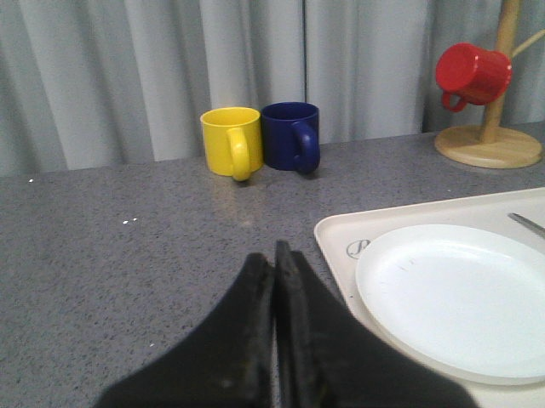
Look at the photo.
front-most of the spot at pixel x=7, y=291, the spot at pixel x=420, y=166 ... The spot at pixel x=7, y=291
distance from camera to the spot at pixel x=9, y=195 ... 60.1 centimetres
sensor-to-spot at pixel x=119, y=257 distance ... 45.6 centimetres
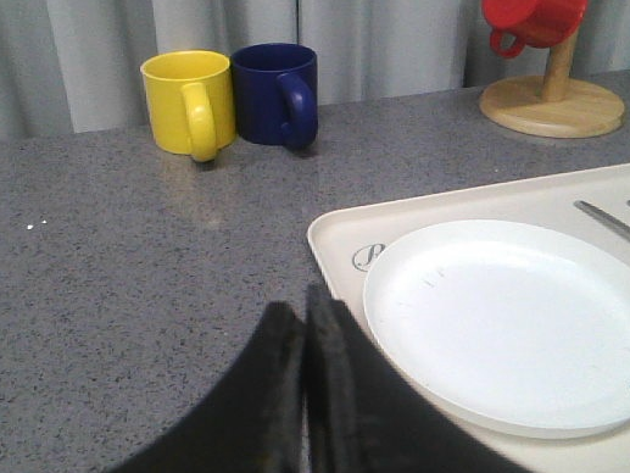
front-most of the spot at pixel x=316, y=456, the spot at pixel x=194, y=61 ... The spot at pixel x=316, y=456
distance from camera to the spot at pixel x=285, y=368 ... 9.2 centimetres
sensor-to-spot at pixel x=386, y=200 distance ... 52.0 centimetres
